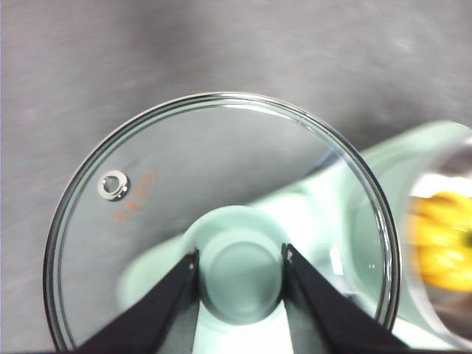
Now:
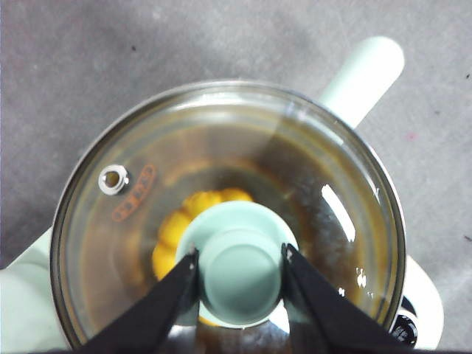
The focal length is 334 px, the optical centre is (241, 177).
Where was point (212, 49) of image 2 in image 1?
[433, 85]
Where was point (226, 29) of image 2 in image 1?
[447, 74]
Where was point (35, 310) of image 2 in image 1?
[318, 228]
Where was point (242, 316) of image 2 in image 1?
moved
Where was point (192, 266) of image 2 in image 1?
on the gripper
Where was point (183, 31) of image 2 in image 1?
[416, 64]
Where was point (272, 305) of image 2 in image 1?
moved
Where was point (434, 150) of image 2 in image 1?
out of view
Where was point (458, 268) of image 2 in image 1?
out of view
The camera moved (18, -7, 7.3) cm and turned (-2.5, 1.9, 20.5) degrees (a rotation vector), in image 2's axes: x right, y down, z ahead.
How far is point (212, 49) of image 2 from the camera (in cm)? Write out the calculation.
In image 1: (433, 85)
Lens distortion: small
With the camera's turn undone = (433, 85) rotated by (2.5, -1.9, -20.5) degrees = (375, 11)
Shift in x = 375 - 212 = 163 px
Pixels from centre = 375 - 241 = 134 px
Depth = (focal length × move right - pixels from centre × move ahead) / shift = (334 × 18 - 134 × 7.3) / 163 = (6012 - 978.2) / 163 = 5033.8 / 163 = 30.9 cm
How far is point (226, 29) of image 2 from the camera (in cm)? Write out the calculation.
In image 1: (447, 74)
Lens distortion: small
With the camera's turn undone = (447, 74) rotated by (2.5, -1.9, -20.5) degrees = (385, -4)
Shift in x = 385 - 226 = 159 px
Pixels from centre = 385 - 241 = 144 px
Depth = (focal length × move right - pixels from centre × move ahead) / shift = (334 × 18 - 144 × 7.3) / 159 = (6012 - 1051.2) / 159 = 4960.8 / 159 = 31.2 cm
